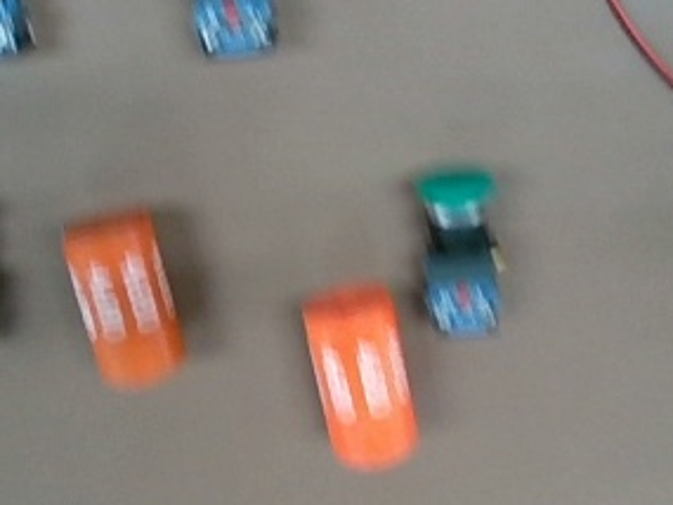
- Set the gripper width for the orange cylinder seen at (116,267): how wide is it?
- About 4.5 cm
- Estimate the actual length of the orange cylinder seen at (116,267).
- About 8.8 cm
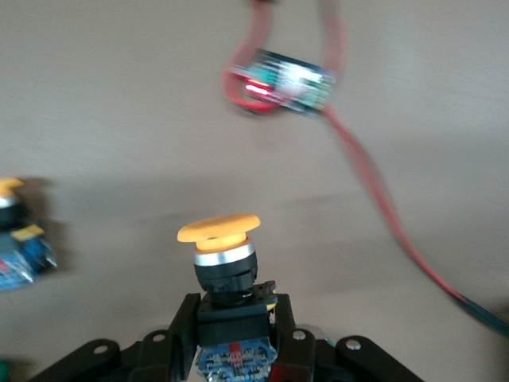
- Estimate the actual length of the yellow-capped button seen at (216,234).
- About 3.4 cm
